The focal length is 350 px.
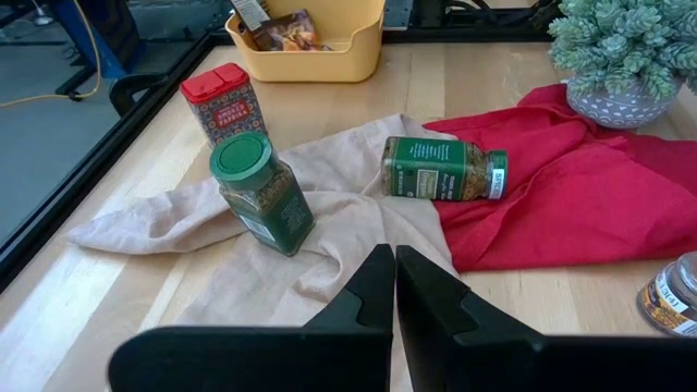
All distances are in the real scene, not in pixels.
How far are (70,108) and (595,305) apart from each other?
2.968 m

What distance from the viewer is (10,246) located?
33.0 centimetres

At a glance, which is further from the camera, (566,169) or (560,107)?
(560,107)

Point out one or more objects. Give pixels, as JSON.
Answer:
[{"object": "yellow bin", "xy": [326, 49]}]

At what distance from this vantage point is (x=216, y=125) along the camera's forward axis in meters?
0.382

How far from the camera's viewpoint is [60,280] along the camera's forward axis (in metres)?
0.317

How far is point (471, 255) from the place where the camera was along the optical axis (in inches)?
10.88

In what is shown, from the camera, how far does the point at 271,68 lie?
0.485 metres

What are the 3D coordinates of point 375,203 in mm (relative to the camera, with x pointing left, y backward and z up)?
(-20, -295, -3)

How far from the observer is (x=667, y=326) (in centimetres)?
23.2

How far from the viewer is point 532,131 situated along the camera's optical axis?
35.4 cm

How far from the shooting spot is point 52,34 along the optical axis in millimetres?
3176

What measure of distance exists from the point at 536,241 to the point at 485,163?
7.5cm

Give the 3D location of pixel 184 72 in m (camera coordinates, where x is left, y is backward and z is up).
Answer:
(0.262, -0.549, 0.199)

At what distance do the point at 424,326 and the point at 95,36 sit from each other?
313.9 cm

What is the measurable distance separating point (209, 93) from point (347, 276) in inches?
9.58

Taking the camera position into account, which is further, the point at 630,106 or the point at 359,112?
the point at 359,112

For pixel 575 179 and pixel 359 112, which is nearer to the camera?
pixel 575 179
